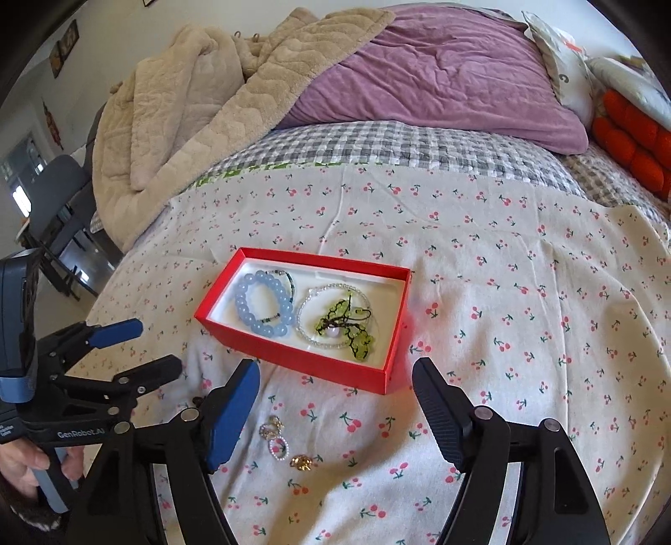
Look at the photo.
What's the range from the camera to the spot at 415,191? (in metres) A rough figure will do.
roughly 0.32 m
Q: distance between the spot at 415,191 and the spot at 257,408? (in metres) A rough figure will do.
roughly 0.32 m
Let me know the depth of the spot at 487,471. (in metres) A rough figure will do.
roughly 0.05 m
